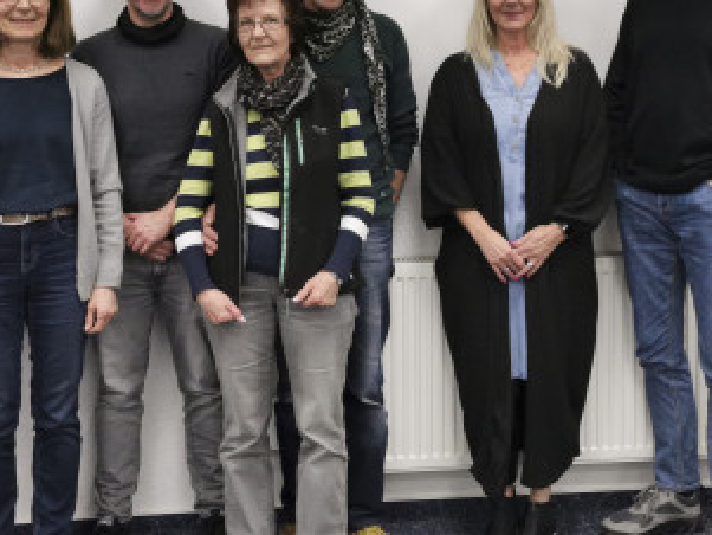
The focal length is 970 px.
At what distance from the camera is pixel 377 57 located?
2.30m

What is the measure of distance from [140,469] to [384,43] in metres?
1.31

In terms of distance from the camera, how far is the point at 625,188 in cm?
253

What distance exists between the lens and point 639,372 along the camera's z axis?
2733 millimetres

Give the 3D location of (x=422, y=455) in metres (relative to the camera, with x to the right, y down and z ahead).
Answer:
(0.18, 0.51, 2.68)

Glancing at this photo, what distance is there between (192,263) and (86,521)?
3.26ft

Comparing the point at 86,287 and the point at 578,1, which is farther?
the point at 578,1

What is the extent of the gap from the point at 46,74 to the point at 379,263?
0.88 meters

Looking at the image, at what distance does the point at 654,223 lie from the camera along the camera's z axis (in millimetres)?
2495

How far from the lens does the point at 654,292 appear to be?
2.56 meters

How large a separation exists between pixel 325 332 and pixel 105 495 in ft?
2.46

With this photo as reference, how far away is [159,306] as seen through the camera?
2.35 metres

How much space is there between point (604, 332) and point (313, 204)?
103 centimetres

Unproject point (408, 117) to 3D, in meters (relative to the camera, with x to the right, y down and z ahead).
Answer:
(0.12, -0.37, 2.39)

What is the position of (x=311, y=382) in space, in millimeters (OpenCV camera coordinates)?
(-100, 249, 2128)

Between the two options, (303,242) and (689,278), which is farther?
(689,278)

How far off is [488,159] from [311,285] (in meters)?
0.58

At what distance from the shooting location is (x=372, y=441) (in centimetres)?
240

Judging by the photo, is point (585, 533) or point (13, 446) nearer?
point (13, 446)

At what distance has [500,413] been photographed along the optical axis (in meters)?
2.43

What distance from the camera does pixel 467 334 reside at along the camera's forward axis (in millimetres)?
2452
